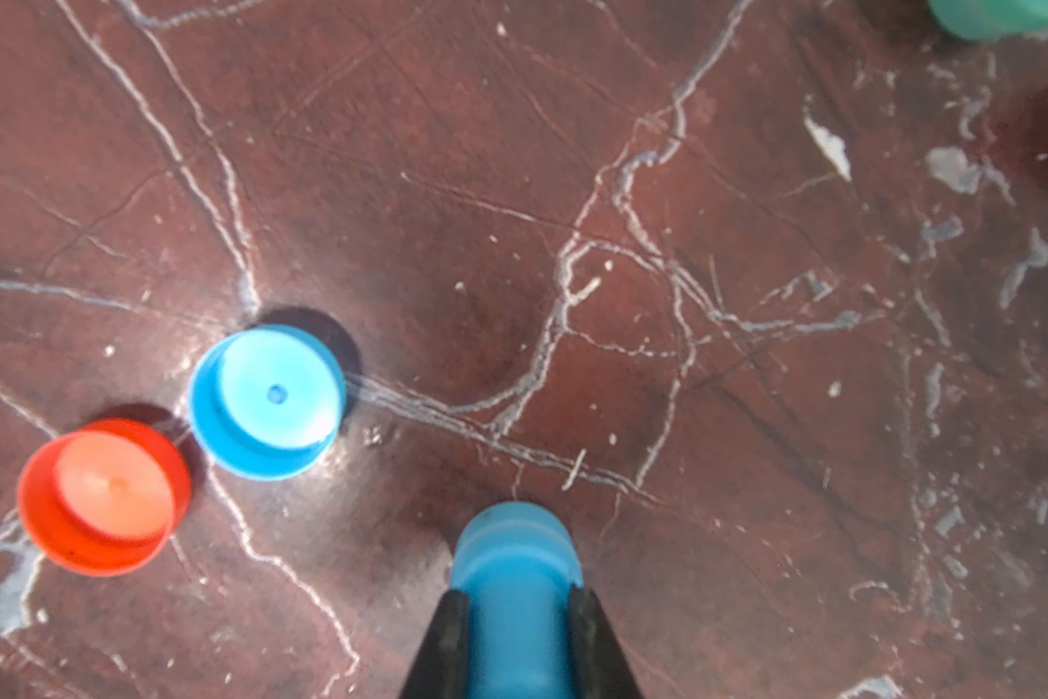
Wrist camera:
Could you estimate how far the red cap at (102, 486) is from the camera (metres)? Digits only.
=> 0.100
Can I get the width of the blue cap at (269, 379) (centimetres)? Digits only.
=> 2.7
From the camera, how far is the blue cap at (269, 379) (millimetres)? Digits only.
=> 100
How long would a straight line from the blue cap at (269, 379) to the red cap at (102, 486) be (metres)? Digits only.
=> 0.037
